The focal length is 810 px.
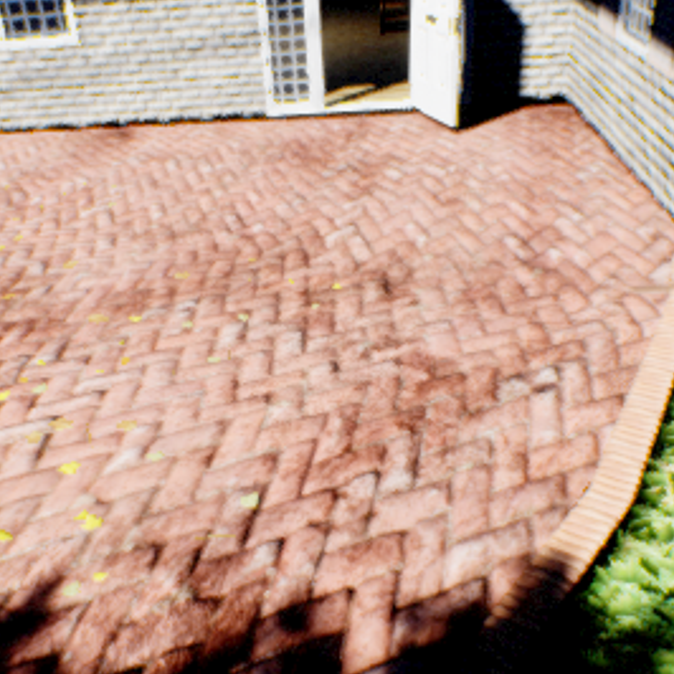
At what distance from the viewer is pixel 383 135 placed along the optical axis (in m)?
9.56

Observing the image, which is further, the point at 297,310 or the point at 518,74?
the point at 518,74

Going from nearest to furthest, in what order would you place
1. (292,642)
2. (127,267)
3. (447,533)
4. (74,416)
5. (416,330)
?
(292,642) < (447,533) < (74,416) < (416,330) < (127,267)

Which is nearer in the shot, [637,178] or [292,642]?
[292,642]

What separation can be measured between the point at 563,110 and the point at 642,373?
6370mm

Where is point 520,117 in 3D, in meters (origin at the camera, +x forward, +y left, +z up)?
(9.96, -2.16, 2.59)

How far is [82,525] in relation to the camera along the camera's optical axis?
3.56 metres

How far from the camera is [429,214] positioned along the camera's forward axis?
7177 mm

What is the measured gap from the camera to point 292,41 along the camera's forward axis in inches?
579

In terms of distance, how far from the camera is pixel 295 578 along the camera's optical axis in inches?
129

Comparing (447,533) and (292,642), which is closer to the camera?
(292,642)

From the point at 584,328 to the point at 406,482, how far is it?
1986 mm

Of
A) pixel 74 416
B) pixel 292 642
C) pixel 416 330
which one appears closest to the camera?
pixel 292 642

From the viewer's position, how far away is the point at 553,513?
11.9ft

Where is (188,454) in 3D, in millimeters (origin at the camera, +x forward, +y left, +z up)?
(4048, 760, -606)

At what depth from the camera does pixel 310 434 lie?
13.8ft

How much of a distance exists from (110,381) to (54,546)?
4.70 feet

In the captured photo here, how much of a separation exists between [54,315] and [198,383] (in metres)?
1.52

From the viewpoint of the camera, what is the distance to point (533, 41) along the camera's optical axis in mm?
9916

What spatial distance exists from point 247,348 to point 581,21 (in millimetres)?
6495

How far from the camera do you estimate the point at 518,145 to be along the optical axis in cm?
892

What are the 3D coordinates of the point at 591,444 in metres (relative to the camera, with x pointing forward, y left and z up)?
(4.10, -1.26, -0.55)

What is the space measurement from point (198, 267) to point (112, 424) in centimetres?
224
